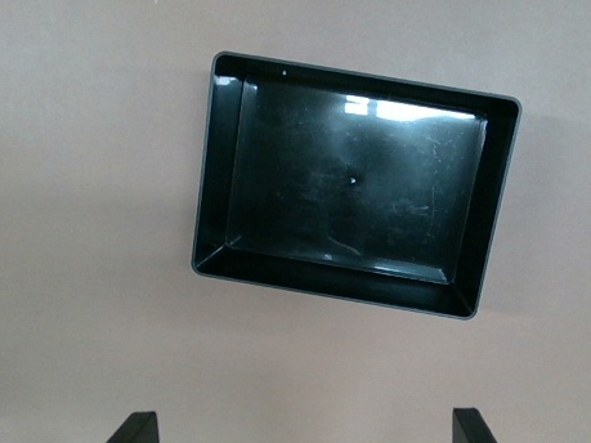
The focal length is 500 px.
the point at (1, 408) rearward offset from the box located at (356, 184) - 0.133 m.
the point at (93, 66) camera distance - 0.649 m.
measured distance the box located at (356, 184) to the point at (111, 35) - 0.353 m.
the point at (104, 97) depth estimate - 0.653 m.
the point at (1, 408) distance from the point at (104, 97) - 0.482 m.
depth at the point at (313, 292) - 0.555 m.
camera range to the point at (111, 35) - 0.639 m.
